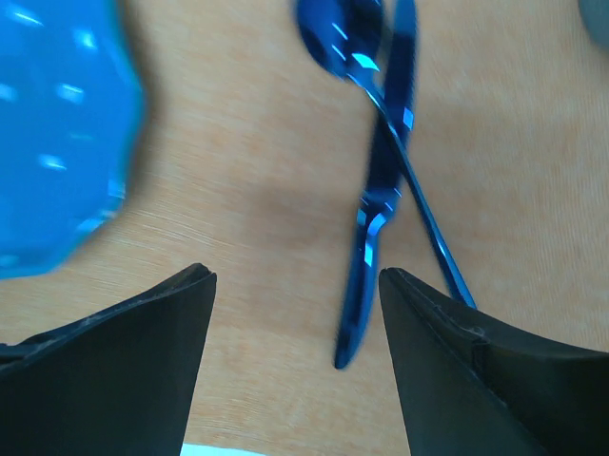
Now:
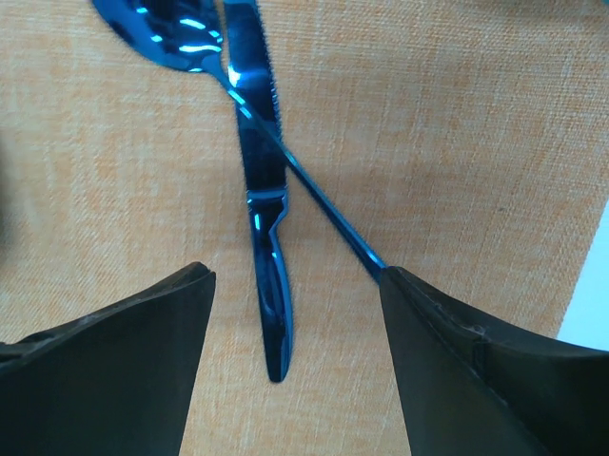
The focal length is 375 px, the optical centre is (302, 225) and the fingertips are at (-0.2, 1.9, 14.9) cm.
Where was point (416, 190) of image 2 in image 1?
[506, 220]
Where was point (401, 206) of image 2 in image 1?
[490, 230]
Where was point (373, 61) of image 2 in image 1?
[501, 102]
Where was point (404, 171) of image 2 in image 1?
[502, 202]
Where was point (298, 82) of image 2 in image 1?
[433, 106]
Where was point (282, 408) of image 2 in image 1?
[334, 394]
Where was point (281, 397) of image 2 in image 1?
[336, 383]
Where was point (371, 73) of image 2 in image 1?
[496, 112]
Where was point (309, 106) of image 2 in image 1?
[436, 129]
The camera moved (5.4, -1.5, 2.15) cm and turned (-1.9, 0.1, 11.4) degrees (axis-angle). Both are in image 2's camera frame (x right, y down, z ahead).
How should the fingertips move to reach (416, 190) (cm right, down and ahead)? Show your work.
Match in image 1: (506, 220)
Lens distortion: small
With the camera's turn undone = (506, 220) rotated by (1.9, -0.1, -11.4) degrees = (499, 167)
Disparity in x = 499 - 416 = 83 px
Pixels from centre = 499 - 302 = 197 px
Depth = (focal length * move right - pixels from centre * move ahead) / disparity = (375 * 5.4 - 197 * 2.15) / 83 = (2025 - 423.55) / 83 = 1601.45 / 83 = 19.3 cm
Right of the camera = (x - centre x) * depth / focal length = (416 - 302) * 19.3 / 375 = 5.9 cm
Down from the camera = (y - centre y) * depth / focal length = (190 - 225) * 19.3 / 375 = -1.8 cm
From the fingertips = (right, down, depth) - fingertips = (5.9, -1.8, 19.3) - (-0.2, 1.9, 14.9) = (6.1, -3.7, 4.4) cm
Between the fingers? no
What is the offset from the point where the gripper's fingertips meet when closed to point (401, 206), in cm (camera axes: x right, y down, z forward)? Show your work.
Match in image 1: (490, 230)
Lens distortion: small
With the camera's turn undone = (490, 230) rotated by (1.9, -0.1, -11.4) degrees = (486, 180)
Disparity in x = 486 - 401 = 85 px
Pixels from centre = 486 - 302 = 184 px
Depth = (focal length * move right - pixels from centre * move ahead) / disparity = (375 * 5.4 - 184 * 2.15) / 85 = (2025 - 395.6) / 85 = 1629.4 / 85 = 19.2 cm
Right of the camera = (x - centre x) * depth / focal length = (401 - 302) * 19.2 / 375 = 5.1 cm
Down from the camera = (y - centre y) * depth / focal length = (206 - 225) * 19.2 / 375 = -1.0 cm
From the fingertips = (right, down, depth) - fingertips = (5.1, -1.0, 19.2) - (-0.2, 1.9, 14.9) = (5.3, -2.9, 4.3) cm
Between the fingers? no
